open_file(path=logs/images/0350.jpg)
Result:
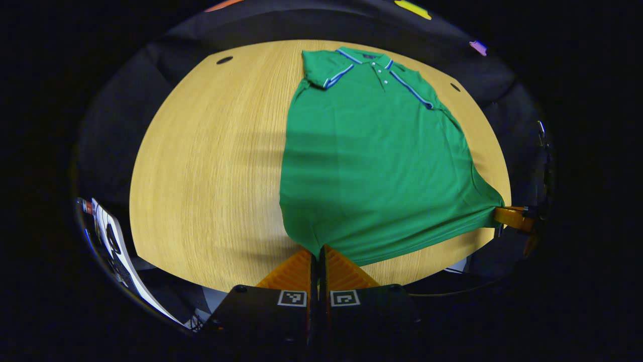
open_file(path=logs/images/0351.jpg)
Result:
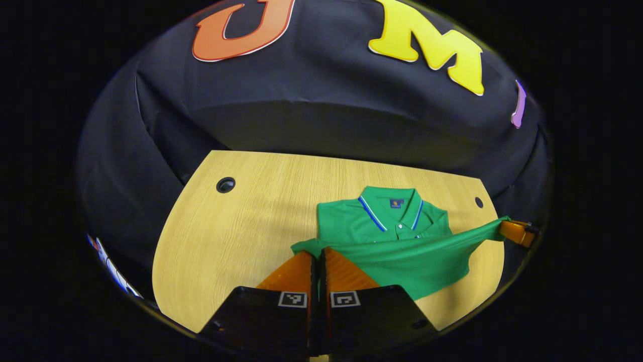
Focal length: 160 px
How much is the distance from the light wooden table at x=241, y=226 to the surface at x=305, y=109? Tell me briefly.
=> Somewhere around 31.3 cm.
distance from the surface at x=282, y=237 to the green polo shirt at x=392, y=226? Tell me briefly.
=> Roughly 22.0 cm.
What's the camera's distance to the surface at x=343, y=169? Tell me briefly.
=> 41.4 cm from the camera.
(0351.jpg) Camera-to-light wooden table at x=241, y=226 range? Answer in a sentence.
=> I'd say 28.9 cm.
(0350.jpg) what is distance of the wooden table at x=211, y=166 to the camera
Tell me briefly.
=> 20.2 cm from the camera.
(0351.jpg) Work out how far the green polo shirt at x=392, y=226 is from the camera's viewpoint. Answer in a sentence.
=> The depth is 29.7 cm.
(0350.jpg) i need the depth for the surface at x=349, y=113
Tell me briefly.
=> Maybe 24.9 cm.
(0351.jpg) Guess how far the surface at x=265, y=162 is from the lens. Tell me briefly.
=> Estimated at 41.6 cm.
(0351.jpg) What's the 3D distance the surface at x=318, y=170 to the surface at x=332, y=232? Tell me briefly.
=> Just about 18.6 cm.
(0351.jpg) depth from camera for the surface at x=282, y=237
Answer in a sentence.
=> Its depth is about 28.2 cm.
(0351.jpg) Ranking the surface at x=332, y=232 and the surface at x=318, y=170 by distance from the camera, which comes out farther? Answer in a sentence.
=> The more distant is the surface at x=318, y=170.
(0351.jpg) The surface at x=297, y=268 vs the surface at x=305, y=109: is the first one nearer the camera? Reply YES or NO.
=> YES
